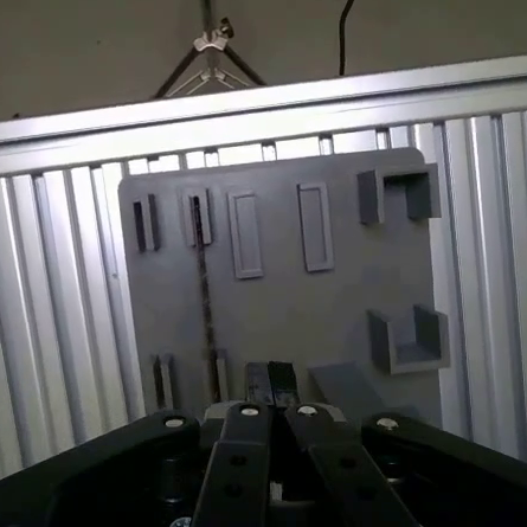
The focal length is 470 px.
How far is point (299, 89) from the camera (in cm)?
31.7
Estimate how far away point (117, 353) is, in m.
0.328
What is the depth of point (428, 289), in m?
0.322
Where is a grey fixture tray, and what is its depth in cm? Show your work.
Location: (317, 240)
Endpoints: (132, 310), (431, 285)
Size in the image = √((431 - 132)² + (310 - 285)²) = 300 px
Actual size ≈ 20.5 cm
Distance = focal length × actual size / size in the image = 470 × 20.5 / 300 = 32.1 cm
